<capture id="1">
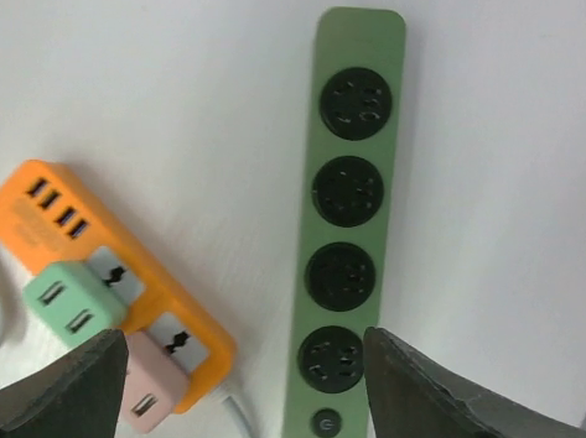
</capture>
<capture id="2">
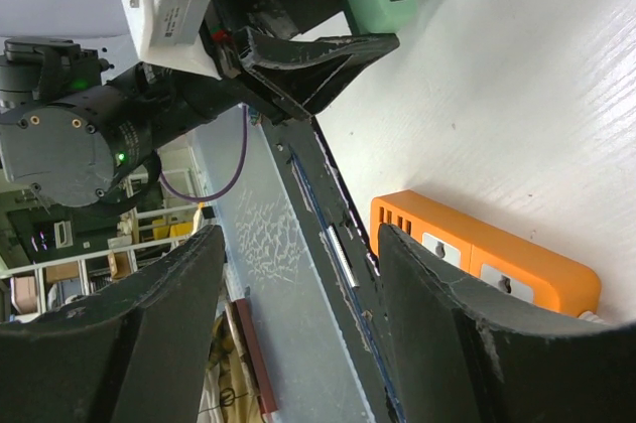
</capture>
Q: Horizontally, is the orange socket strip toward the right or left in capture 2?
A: Right
